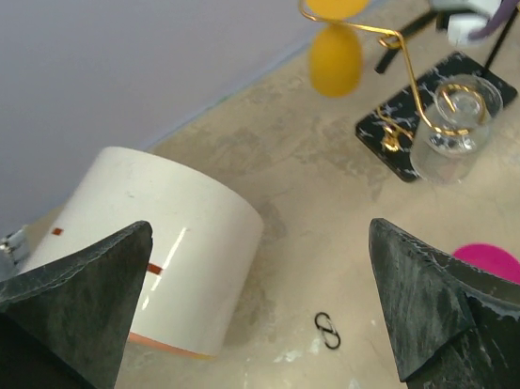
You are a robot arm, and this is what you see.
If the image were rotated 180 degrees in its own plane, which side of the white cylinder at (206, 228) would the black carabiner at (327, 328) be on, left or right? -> Left.
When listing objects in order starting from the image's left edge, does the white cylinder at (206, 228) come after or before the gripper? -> Before.
